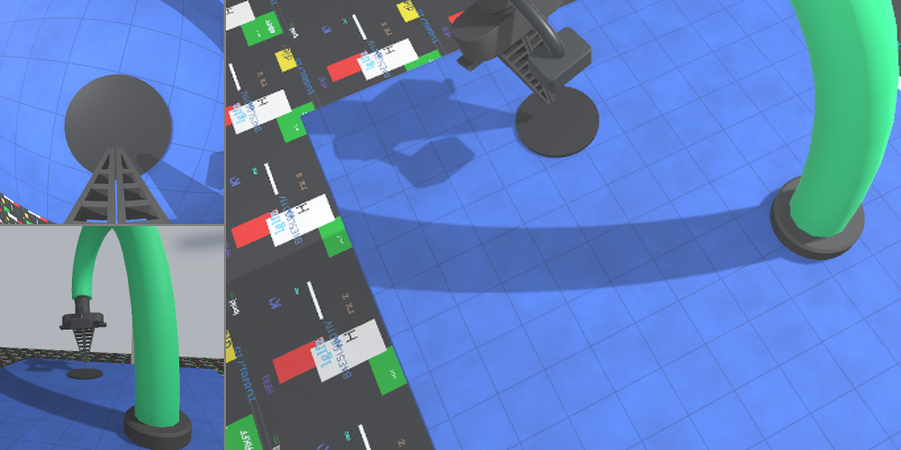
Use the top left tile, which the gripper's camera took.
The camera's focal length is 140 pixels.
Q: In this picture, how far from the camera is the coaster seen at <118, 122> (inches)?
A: 4.7 in
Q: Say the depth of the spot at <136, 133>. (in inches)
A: 4.6 in
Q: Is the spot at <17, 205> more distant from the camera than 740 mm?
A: Yes
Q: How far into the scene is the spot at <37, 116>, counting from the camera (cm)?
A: 13.0 cm
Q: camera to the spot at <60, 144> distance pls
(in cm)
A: 12.9 cm
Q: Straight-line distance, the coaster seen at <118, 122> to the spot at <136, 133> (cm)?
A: 1.8 cm
